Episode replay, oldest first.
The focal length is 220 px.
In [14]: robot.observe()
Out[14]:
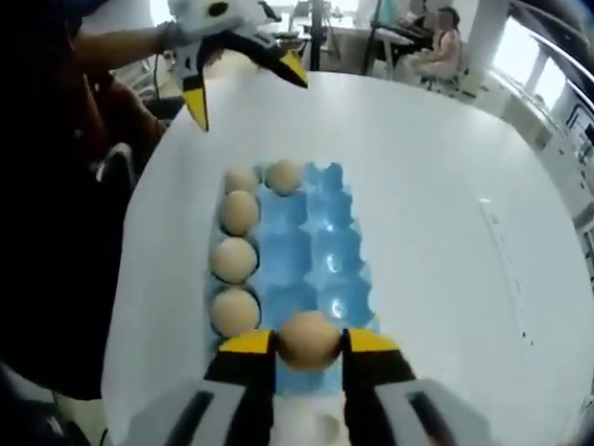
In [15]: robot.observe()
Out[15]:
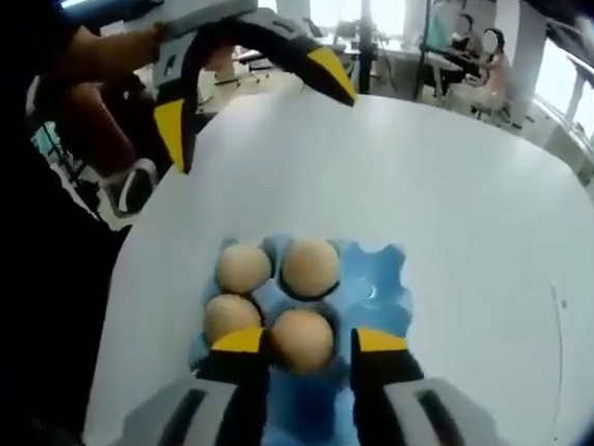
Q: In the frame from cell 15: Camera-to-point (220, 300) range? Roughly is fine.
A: About 12 cm
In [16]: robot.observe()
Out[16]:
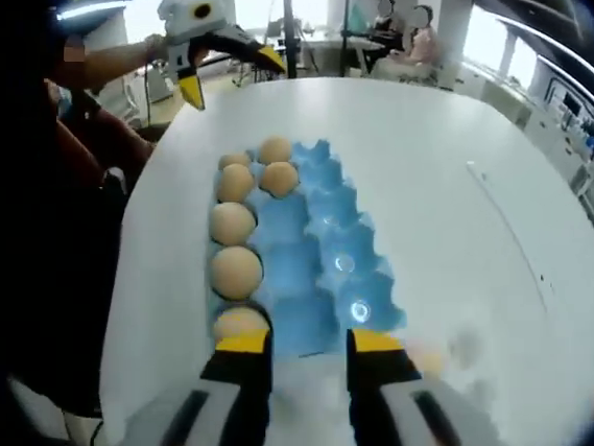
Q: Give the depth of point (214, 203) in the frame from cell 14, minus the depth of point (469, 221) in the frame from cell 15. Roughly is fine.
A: 7 cm
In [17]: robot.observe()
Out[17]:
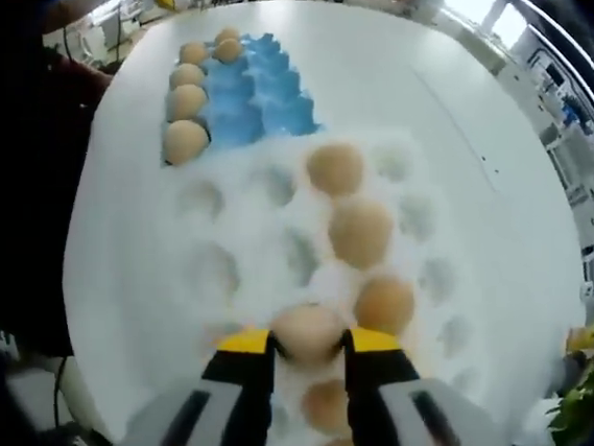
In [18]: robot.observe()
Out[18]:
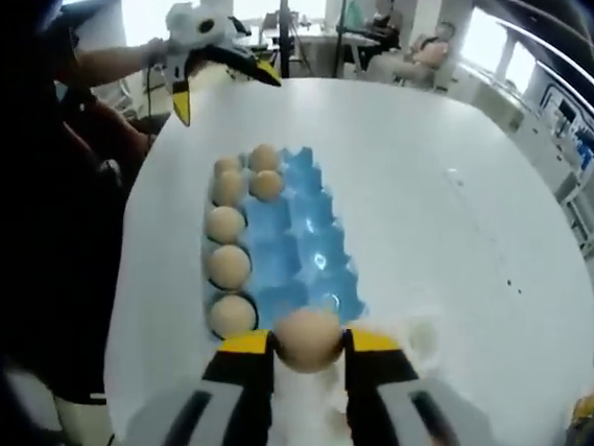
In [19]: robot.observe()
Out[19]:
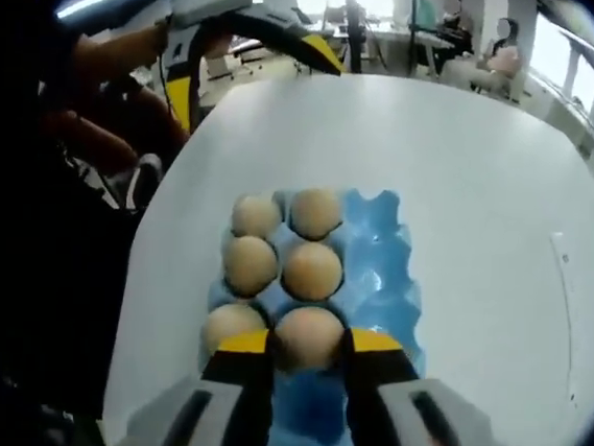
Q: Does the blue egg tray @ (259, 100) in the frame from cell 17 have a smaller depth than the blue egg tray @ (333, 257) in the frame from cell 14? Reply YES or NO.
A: YES
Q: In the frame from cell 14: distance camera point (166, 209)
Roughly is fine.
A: About 26 cm
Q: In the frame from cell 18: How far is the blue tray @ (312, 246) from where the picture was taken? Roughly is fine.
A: About 22 cm
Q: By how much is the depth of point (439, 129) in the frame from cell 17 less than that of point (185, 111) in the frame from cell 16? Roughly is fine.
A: 23 cm
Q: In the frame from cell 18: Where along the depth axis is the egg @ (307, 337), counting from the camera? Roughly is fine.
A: About 10 cm
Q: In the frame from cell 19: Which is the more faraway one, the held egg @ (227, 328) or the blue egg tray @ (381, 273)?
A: The blue egg tray
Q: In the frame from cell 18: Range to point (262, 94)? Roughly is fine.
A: About 49 cm
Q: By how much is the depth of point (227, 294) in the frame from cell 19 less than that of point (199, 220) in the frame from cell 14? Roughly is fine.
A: 11 cm
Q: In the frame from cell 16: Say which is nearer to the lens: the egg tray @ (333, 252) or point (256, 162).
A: The egg tray @ (333, 252)
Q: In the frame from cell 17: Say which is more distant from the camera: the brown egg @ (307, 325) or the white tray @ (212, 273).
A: The white tray
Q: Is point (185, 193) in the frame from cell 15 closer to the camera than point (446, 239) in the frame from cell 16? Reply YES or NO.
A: NO
